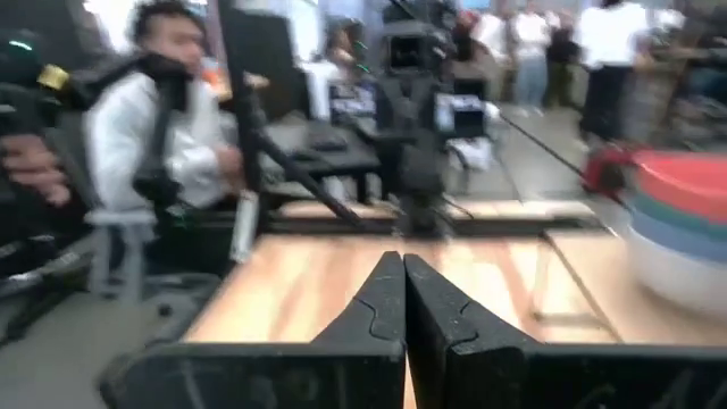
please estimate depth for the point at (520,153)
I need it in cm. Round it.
roughly 384 cm
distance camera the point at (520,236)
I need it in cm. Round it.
roughly 82 cm
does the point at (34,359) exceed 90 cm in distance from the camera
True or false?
true
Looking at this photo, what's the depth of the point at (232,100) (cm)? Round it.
roughly 77 cm
